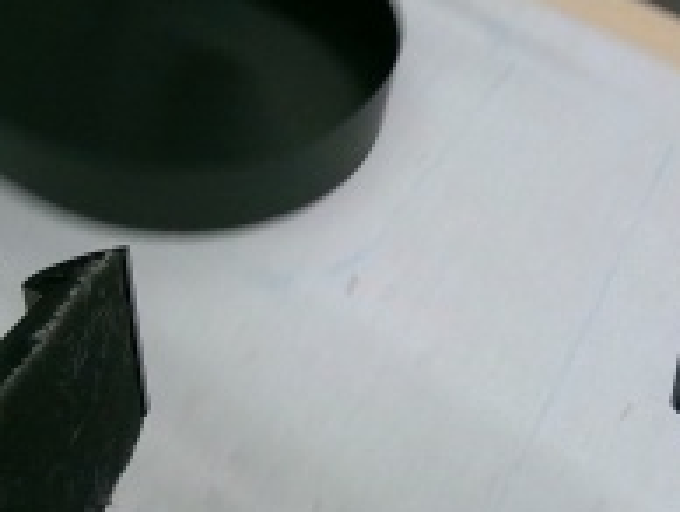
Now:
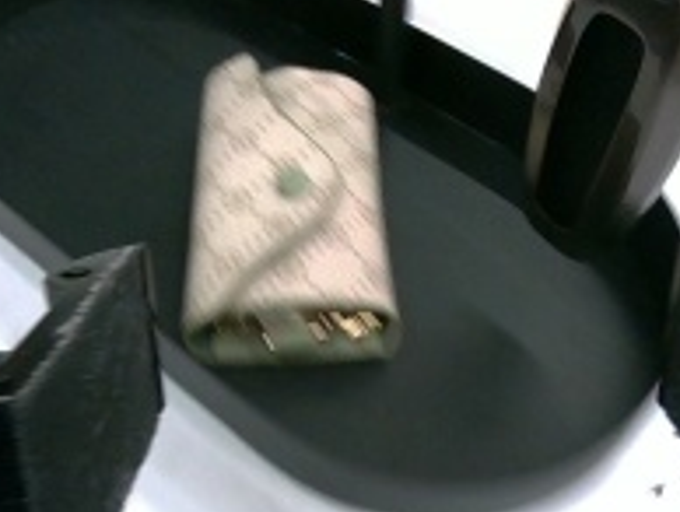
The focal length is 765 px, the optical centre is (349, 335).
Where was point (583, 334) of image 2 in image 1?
[316, 91]
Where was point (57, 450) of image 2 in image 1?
on the gripper
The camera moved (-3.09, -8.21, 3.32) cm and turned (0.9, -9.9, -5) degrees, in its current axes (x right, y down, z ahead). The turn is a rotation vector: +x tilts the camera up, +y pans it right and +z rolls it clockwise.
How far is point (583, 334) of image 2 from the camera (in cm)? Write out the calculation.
Same point in image 1: (316, 91)
Lens distortion: small
With the camera's turn undone = (316, 91) rotated by (-0.9, 9.9, 5) degrees = (470, 106)
Shift in y = 106 - 334 = -228 px
Pixels from centre = 106 - 335 = -229 px
Depth = (focal length * move down - pixels from centre * move ahead) / shift = (765 * (-8.21) - (-229) * 3.32) / (-228) = (-6280.65 - (-760.28)) / (-228) = -5520.37 / (-228) = 24.2 cm
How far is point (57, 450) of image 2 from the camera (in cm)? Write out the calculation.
Same point in image 1: it moves with the camera, so can't triangulate
Estimated depth ≈ 8.1 cm
